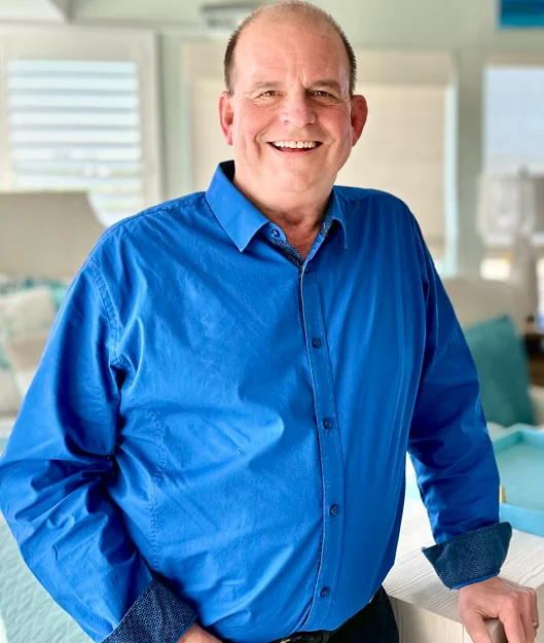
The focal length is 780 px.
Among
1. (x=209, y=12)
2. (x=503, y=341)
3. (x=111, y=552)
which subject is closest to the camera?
(x=111, y=552)

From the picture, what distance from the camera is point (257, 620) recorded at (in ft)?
2.93

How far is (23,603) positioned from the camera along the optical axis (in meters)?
1.38

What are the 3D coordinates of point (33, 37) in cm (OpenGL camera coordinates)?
(-110, 131, -361)

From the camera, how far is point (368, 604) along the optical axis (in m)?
1.01

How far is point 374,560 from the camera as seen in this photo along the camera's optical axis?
947 millimetres

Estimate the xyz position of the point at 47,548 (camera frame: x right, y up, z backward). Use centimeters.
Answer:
(-25, -25, -87)

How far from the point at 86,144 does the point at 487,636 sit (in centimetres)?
320

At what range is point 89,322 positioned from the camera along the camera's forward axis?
861 mm

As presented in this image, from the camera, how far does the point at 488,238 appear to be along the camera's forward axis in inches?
167

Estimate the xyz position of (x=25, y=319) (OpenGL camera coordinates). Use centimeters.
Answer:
(-89, 1, -280)

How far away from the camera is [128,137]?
374 cm

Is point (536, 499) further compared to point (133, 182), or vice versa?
point (133, 182)

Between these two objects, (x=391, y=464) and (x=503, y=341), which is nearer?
(x=391, y=464)

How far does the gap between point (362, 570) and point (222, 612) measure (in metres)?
0.17

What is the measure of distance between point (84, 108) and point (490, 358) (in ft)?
7.22

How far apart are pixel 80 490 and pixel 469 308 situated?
3.20 meters

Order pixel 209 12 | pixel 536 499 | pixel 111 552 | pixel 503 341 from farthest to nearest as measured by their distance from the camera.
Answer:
pixel 209 12 > pixel 503 341 > pixel 536 499 > pixel 111 552

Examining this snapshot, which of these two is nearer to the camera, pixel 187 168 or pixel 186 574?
pixel 186 574

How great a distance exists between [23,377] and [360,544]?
1.80 metres

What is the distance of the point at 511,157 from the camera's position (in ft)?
13.9

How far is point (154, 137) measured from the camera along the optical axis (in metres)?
3.79

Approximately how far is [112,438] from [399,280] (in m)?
0.40
